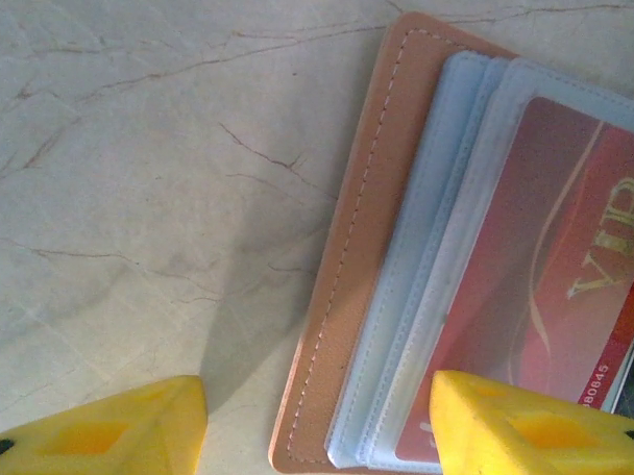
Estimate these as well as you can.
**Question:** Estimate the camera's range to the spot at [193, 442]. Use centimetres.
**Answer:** 8.6 cm

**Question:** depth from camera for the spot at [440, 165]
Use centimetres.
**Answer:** 8.4 cm

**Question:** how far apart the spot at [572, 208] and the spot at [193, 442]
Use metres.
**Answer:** 0.095 m

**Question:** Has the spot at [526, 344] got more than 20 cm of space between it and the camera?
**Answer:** No

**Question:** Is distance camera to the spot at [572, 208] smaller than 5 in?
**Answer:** Yes

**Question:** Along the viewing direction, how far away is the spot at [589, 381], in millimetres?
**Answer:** 102 mm

